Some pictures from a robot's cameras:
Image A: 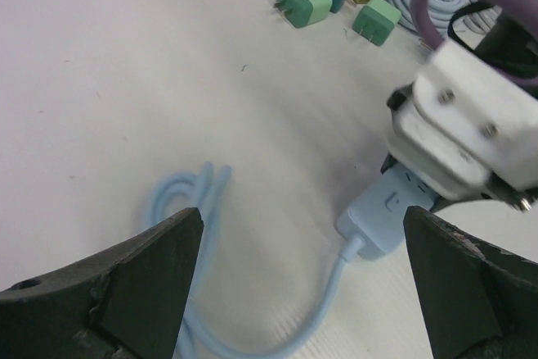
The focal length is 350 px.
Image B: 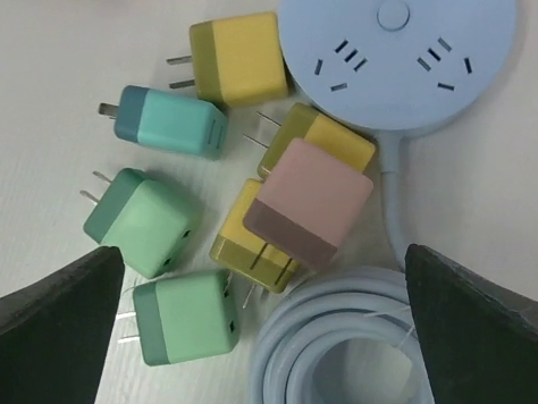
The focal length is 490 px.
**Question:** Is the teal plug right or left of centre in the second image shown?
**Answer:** Left.

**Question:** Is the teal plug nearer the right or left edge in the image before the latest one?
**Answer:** Right.

